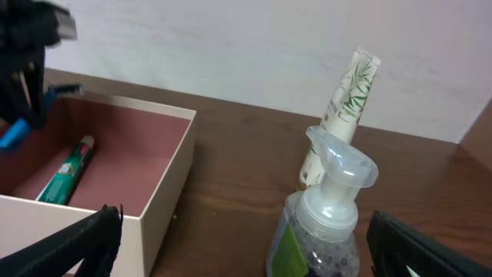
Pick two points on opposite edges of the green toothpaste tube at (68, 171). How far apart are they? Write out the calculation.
Physical size ≈ 2.6 cm
Edge pixels: (61, 166), (78, 179)
Apparent size = √((78 − 61)² + (179 − 166)²) = 21 px
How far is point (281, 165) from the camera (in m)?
0.422
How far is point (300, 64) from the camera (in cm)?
56.2
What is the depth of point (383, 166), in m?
0.476
